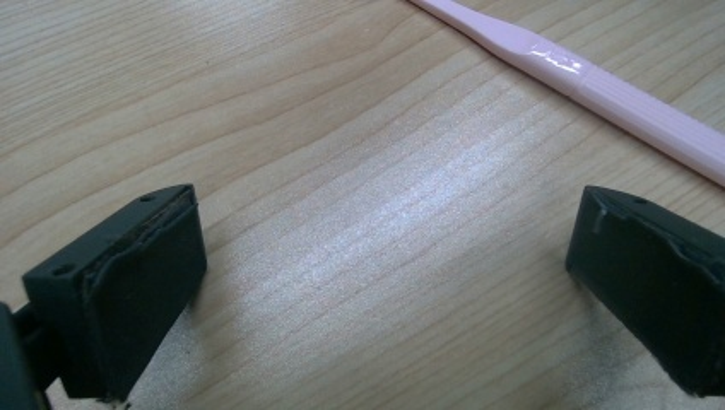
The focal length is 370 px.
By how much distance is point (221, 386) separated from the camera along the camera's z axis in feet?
0.280

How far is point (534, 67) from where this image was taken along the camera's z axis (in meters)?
0.121

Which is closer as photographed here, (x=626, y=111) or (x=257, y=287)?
(x=257, y=287)

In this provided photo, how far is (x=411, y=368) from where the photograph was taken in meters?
0.088

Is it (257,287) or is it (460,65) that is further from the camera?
(460,65)

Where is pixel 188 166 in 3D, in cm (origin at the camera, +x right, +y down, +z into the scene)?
(-5.0, -1.1, 10.7)

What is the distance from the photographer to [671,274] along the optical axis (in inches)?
2.43

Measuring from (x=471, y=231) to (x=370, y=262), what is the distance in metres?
0.029

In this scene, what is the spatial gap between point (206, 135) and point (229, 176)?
0.054 feet

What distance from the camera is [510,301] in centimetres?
9.4

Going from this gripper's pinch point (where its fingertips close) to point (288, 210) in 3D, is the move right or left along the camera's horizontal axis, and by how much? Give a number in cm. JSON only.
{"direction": "left", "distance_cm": 3.0}

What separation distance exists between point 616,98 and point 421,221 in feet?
0.246

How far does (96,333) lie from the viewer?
0.055 m

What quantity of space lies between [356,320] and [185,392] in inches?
1.67

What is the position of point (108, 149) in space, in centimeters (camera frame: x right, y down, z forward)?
(-7.5, -1.7, 10.9)

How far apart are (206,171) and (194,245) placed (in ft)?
0.108

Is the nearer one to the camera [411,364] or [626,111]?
[411,364]

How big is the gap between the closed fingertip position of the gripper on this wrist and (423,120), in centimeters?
3.0

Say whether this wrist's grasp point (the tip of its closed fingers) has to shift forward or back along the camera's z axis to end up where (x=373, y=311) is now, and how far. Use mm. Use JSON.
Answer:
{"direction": "back", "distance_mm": 19}

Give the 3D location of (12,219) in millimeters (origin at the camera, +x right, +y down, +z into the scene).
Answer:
(-95, 4, 100)

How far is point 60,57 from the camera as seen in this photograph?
0.122 metres

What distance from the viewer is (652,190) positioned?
10.7cm

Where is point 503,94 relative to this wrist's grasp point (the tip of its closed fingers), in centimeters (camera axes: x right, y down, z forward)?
(3.6, -3.8, 0.8)

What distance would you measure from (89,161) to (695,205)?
17.5cm

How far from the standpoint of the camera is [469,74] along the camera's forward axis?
122mm
